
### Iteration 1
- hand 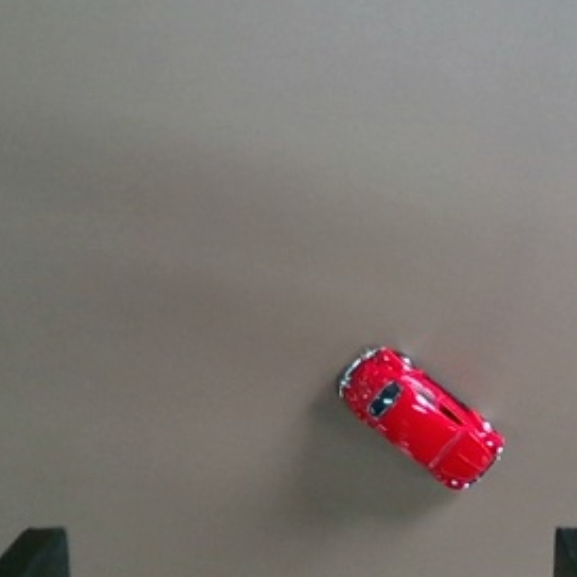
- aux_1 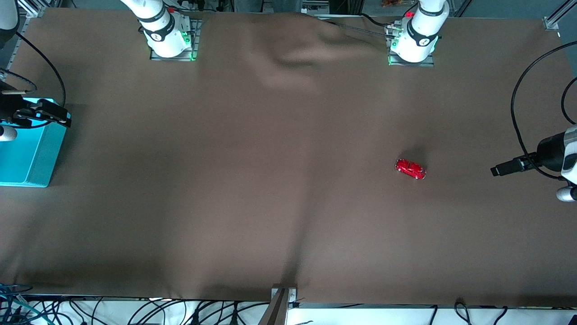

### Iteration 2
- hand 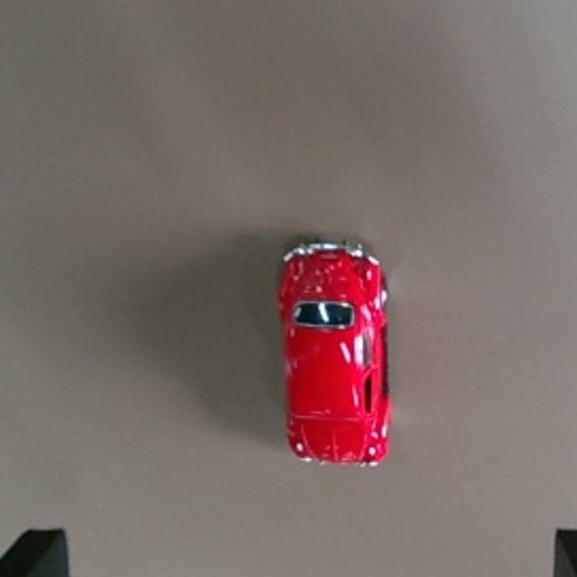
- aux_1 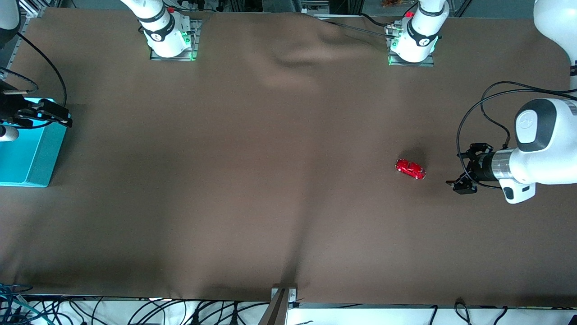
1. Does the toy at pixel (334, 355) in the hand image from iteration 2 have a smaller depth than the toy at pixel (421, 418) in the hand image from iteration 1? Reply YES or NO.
YES
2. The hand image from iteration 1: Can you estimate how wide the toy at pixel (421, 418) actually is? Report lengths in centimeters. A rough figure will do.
roughly 4 cm
